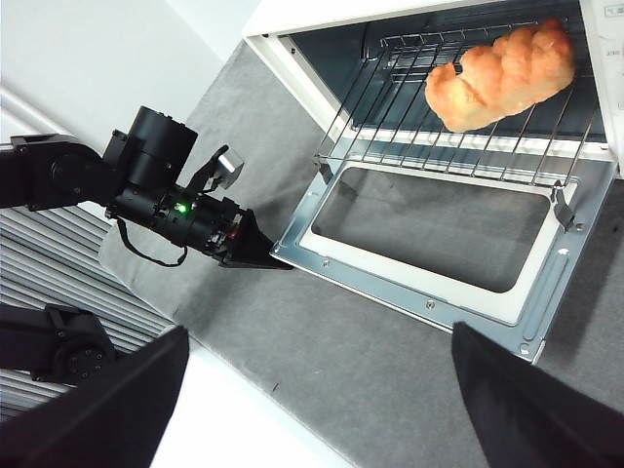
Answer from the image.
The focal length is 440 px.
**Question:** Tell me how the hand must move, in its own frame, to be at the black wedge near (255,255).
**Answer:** Left 7.2 cm; down 13.2 cm; forward 34.9 cm.

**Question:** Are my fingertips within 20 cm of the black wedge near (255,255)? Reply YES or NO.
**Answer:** NO.

